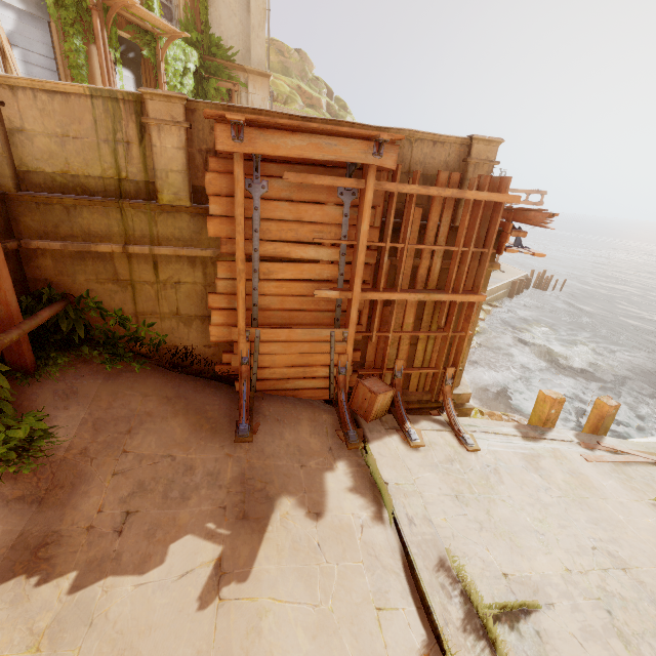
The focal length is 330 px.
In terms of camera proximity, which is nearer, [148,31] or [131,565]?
[131,565]

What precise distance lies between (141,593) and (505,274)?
3117 cm

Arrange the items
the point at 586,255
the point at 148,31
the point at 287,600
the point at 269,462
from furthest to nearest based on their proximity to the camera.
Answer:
the point at 586,255 → the point at 148,31 → the point at 269,462 → the point at 287,600

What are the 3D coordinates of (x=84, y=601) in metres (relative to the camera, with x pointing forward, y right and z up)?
(3.10, -2.30, -2.58)

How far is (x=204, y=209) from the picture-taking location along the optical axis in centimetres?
530

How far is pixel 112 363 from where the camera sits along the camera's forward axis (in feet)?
18.5

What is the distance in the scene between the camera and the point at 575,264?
53.0 m

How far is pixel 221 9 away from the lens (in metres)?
13.4

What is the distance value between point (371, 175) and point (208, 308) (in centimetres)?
352

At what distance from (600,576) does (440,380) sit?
4.02m

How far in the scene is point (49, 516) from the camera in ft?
12.0

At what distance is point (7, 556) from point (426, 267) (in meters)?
6.88

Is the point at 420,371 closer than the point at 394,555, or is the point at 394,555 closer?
the point at 394,555

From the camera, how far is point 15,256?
16.4 feet

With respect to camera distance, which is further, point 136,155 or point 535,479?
point 535,479

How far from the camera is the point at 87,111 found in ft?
15.2

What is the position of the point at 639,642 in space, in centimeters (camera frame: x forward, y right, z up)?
(385, 365, -369)

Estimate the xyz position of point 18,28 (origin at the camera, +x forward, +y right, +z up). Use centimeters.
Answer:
(827, -780, 756)

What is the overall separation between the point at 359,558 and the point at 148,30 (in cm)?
1603

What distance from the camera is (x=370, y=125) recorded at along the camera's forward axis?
5340mm

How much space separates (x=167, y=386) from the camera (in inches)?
224

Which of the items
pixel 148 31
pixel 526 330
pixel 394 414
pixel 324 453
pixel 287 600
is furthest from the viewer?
pixel 526 330

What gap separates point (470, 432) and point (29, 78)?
9343mm
